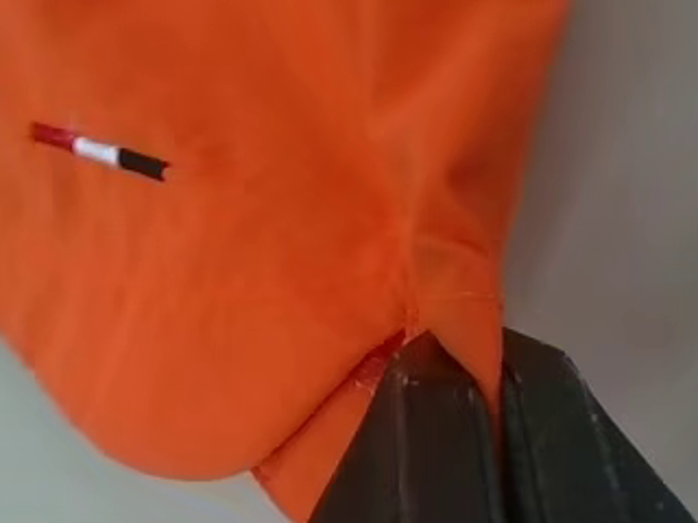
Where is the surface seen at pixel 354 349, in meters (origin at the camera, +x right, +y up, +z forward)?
(0.001, -0.012, 0.116)

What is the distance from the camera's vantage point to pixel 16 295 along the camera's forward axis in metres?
0.189

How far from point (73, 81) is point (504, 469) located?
13.5cm

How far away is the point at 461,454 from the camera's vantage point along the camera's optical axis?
69 millimetres

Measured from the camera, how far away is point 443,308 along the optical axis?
82 millimetres

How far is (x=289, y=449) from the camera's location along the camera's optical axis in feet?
0.402

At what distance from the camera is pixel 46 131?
0.589ft

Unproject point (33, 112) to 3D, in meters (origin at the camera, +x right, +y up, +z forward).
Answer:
(-0.065, 0.031, 0.181)

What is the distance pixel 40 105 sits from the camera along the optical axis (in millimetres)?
180

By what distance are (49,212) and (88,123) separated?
0.023 m

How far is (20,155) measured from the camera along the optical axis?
0.186 m

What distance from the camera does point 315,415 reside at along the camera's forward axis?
4.72 inches

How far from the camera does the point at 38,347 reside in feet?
0.602

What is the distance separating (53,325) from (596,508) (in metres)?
0.140

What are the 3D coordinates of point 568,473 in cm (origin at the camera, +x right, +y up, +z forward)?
(1.8, -1.7, 6.7)
